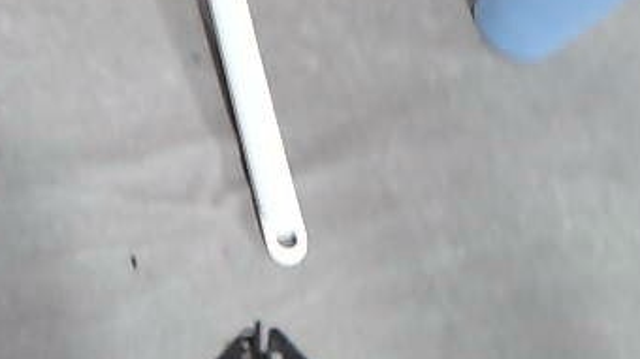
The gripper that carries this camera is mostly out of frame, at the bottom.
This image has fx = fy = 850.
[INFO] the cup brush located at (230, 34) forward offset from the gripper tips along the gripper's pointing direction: 315 mm
